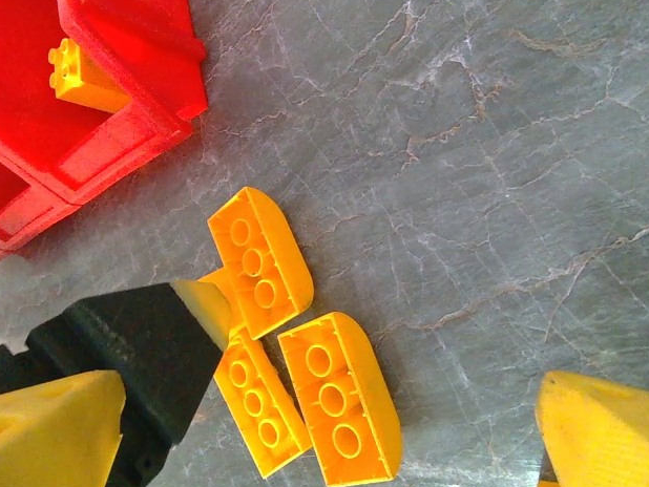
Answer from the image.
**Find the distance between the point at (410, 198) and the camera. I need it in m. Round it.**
approximately 0.17 m

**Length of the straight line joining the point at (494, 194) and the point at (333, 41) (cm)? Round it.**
approximately 10 cm

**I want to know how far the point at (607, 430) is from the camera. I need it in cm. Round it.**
approximately 7 cm

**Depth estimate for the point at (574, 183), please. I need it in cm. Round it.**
approximately 13 cm

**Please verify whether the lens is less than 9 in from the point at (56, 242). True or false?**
false

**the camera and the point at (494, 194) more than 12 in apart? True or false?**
false

